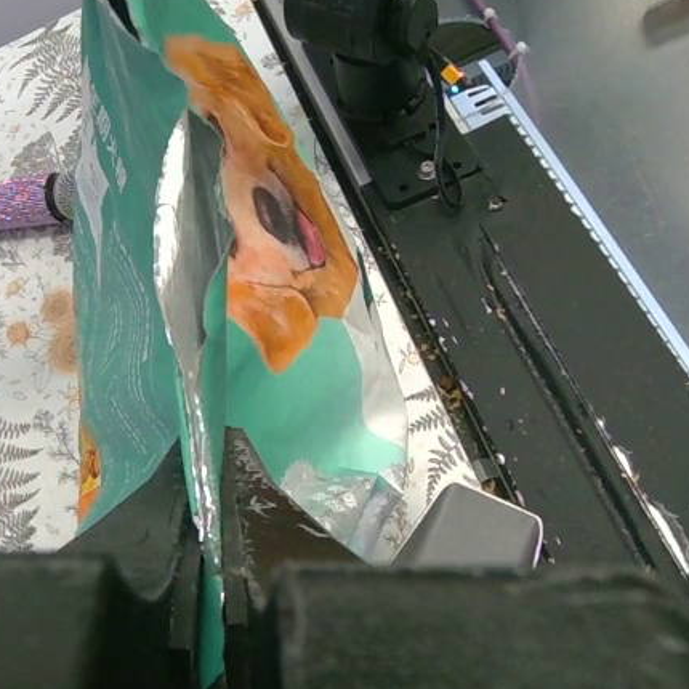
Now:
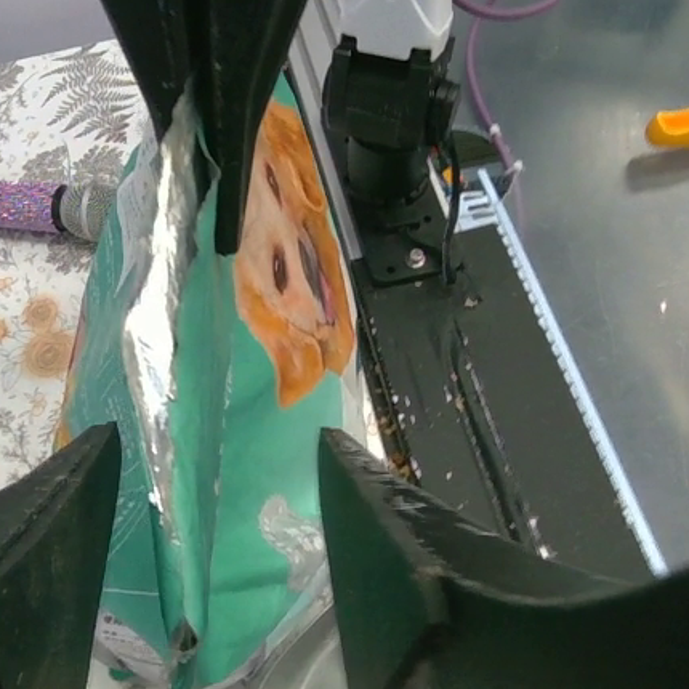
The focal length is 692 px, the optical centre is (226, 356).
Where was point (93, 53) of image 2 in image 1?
[58, 30]
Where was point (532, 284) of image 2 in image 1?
[558, 171]
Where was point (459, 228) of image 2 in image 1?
[467, 128]
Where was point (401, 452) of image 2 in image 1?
[449, 376]
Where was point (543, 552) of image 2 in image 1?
[618, 452]
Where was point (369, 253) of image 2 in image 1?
[378, 176]
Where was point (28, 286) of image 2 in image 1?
[40, 282]
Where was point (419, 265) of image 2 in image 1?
[431, 177]
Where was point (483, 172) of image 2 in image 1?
[484, 63]
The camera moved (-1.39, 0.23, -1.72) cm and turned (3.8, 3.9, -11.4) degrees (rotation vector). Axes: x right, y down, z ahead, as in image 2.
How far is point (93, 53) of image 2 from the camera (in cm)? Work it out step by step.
Match in image 1: (58, 30)
Lens distortion: small
Without the rotation = (58, 30) rotated by (-3.8, -3.9, 11.4) degrees = (76, 49)
Parallax in x = 76 - 93 = -17 px
Pixels from centre = 76 - 226 = -150 px
Depth = (focal length * move right - pixels from centre * move ahead) / parallax = (692 * (-1.39) - (-150) * (-1.72)) / (-17) = (-961.88 - 258) / (-17) = -1219.88 / (-17) = 71.8 cm
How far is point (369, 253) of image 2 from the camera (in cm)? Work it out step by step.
Match in image 1: (378, 176)
Lens distortion: small
Without the rotation = (378, 176) rotated by (-3.8, -3.9, 11.4) degrees = (355, 254)
Parallax in x = 355 - 369 = -14 px
Pixels from centre = 355 - 226 = 129 px
Depth = (focal length * move right - pixels from centre * move ahead) / parallax = (692 * (-1.39) - 129 * (-1.72)) / (-14) = (-961.88 - (-221.88)) / (-14) = -740 / (-14) = 52.9 cm
